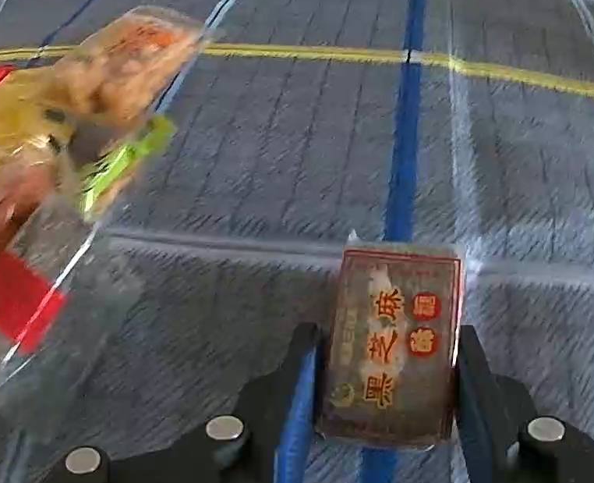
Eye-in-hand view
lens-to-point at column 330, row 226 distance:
15.4 centimeters
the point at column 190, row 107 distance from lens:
19.5 centimeters
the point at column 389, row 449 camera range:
10.2 centimeters
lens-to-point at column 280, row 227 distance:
15.6 centimeters
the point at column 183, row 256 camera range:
15.4 centimeters
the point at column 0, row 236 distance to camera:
12.9 centimeters
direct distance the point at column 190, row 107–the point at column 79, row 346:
11.0 centimeters
